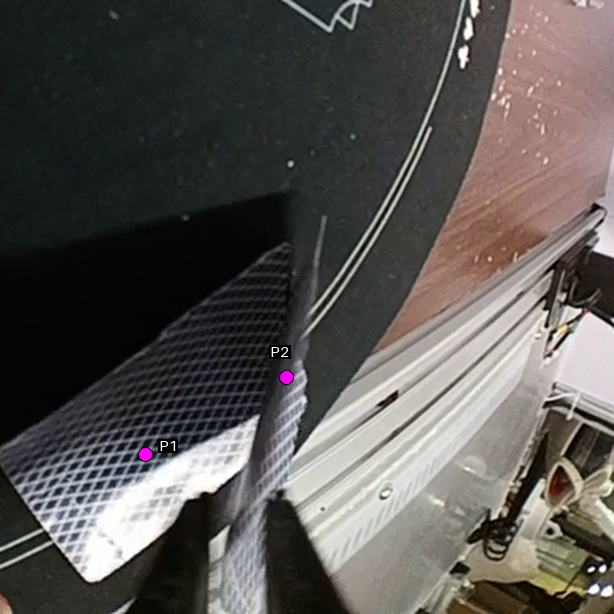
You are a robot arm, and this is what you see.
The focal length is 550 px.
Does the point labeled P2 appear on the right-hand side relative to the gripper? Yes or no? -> yes
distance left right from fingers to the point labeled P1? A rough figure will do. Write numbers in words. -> two centimetres left
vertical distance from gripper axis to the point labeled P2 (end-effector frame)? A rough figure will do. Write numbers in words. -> one centimetre up
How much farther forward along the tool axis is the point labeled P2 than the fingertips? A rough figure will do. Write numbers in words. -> three centimetres
